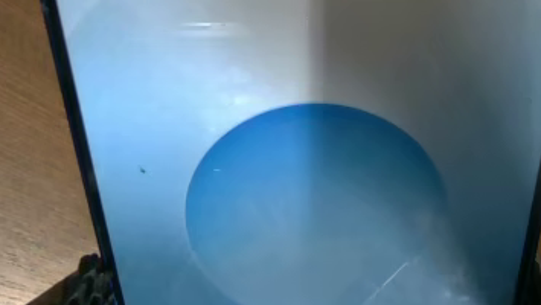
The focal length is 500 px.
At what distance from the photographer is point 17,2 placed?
0.241 meters

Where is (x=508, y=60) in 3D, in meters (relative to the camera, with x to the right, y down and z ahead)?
(0.036, -0.014, 0.070)

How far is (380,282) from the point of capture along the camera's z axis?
0.090 metres

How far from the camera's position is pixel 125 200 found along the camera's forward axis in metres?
0.086

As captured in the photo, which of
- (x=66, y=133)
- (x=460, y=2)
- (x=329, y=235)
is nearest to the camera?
(x=460, y=2)

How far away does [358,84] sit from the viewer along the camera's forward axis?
7.6 cm

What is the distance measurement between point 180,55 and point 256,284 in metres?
0.043

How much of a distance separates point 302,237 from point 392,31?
3.9cm

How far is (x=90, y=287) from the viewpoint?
8.7 cm

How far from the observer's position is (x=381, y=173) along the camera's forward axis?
81 mm

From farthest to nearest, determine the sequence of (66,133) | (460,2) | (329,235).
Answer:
(66,133)
(329,235)
(460,2)

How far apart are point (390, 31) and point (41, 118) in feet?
0.785

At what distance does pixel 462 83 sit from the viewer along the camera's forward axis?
0.073 meters

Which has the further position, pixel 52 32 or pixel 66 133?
pixel 66 133

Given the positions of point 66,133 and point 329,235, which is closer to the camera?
point 329,235

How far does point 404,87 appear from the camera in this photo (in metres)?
0.075

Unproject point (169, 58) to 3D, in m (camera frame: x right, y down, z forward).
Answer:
(-0.015, -0.014, 0.076)

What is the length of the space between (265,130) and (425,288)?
0.042m

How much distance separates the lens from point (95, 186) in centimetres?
8.6

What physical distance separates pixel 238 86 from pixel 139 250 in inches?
1.37

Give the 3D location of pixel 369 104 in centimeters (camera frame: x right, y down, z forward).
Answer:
(1.6, -0.8, 7.7)

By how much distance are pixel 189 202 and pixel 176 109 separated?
17 millimetres

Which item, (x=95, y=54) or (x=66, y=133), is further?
(x=66, y=133)
